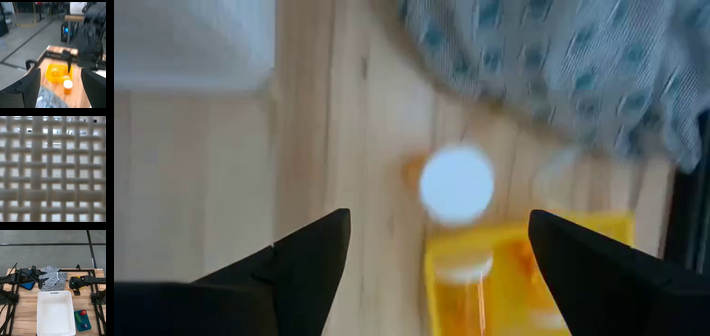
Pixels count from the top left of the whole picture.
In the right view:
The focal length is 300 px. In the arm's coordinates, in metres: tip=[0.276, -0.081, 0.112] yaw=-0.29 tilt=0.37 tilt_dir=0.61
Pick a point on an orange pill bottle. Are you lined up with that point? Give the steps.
Orange pill bottle: at (458, 183)
Where the gripper would land: (387, 182)
Error right in the picture ≈ 0.031 m
Error up in the picture ≈ 0.006 m
Picture right, in the arm's axes = (cos(yaw), sin(yaw)) = (cos(-0.29), sin(-0.29)) = (0.958, -0.286)
Picture up, in the arm's axes = (-sin(yaw), cos(yaw)) = (0.286, 0.958)
Move = error right × picture right + error up × picture up = 0.031 × (0.958, -0.286) + 0.006 × (0.286, 0.958) = (0.031, -0.003) m
Goal = tip + move = (0.276, -0.081) + (0.031, -0.003) = (0.307, -0.084) m
Length of the move = √(0.031² + (-0.003)²) = 0.031 m
Lined up (within 0.02 m)? 0.031 ≥ 0.02, so no
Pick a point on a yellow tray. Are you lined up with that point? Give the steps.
Yellow tray: at (523, 279)
Where the gripper would land: (387, 182)
Error right in the picture ≈ 0.111 m
Error up in the picture ≈ -0.081 m
Picture right, in the arm's axes = (cos(yaw), sin(yaw)) = (cos(-0.29), sin(-0.29)) = (0.958, -0.286)
Picture up, in the arm's axes = (-sin(yaw), cos(yaw)) = (0.286, 0.958)
Move = error right × picture right + error up × picture up = 0.111 × (0.958, -0.286) + (-0.081) × (0.286, 0.958) = (0.083, -0.109) m
Goal = tip + move = (0.276, -0.081) + (0.083, -0.109) = (0.359, -0.190) m
Length of the move = √(0.083² + (-0.109)²) = 0.137 m
Lined up (within 0.02 m)? 0.137 ≥ 0.02, so no
